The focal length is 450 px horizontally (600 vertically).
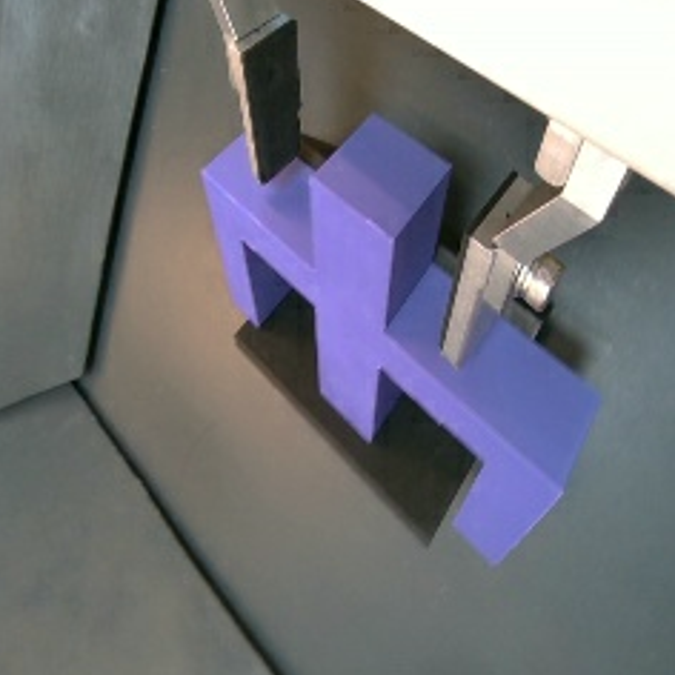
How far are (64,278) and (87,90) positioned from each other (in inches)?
4.09

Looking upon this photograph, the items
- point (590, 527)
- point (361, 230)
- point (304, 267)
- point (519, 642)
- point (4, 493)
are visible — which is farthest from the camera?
point (4, 493)

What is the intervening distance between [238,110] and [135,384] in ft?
0.574

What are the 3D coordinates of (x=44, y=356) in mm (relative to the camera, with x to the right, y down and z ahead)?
(-227, 11, 342)

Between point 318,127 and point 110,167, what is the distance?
0.524ft

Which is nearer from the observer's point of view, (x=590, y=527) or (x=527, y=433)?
(x=527, y=433)

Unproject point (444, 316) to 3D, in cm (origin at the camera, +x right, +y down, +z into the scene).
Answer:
(3.2, -0.5, 13.5)

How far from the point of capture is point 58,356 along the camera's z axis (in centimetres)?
34.4

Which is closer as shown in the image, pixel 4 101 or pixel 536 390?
pixel 536 390

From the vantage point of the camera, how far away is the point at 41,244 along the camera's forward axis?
1.024 ft

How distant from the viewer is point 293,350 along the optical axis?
0.224m

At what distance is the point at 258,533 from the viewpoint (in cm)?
28.7

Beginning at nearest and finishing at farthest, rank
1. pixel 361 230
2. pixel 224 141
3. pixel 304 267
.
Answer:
pixel 361 230, pixel 304 267, pixel 224 141

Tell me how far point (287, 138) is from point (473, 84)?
0.088 metres

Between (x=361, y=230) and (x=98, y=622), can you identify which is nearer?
(x=361, y=230)

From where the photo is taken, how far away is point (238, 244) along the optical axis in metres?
0.192

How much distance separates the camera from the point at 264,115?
5.96 inches

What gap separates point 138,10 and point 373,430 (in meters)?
0.240

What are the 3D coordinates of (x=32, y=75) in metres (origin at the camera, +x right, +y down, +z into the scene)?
(-0.191, -0.123, 0.275)

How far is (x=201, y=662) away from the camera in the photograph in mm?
288

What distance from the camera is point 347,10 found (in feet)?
0.718

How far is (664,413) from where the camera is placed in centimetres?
17.2

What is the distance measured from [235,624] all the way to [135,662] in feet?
0.217
